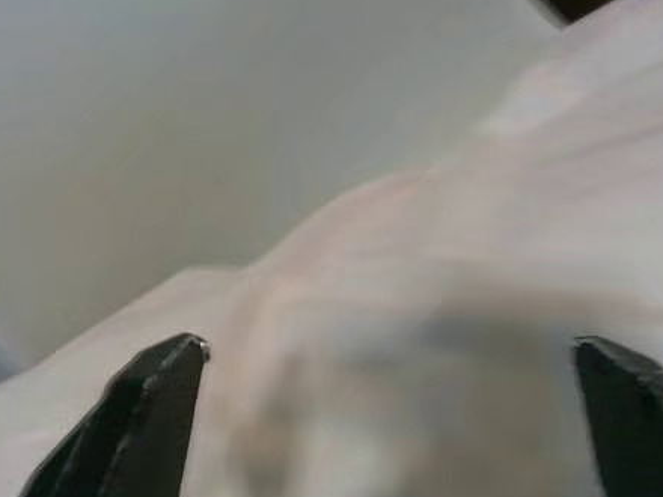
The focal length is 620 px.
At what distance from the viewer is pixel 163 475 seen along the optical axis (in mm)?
91

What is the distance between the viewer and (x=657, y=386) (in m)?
0.087

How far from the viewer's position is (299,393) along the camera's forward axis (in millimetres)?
159

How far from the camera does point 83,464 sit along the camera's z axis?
0.075 metres

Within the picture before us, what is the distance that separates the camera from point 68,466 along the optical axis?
0.075 meters

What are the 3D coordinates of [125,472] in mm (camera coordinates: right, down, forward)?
(-25, 28, 76)

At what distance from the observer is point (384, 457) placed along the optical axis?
0.141 meters

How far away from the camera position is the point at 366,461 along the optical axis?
5.63 inches

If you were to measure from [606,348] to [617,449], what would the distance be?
0.017 metres

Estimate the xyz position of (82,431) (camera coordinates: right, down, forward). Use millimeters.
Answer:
(-33, 24, 82)

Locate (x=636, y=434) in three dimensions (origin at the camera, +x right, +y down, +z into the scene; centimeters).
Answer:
(4.5, 2.7, 8.8)

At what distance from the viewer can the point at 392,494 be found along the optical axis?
0.447ft

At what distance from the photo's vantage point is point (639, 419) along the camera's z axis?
0.088m
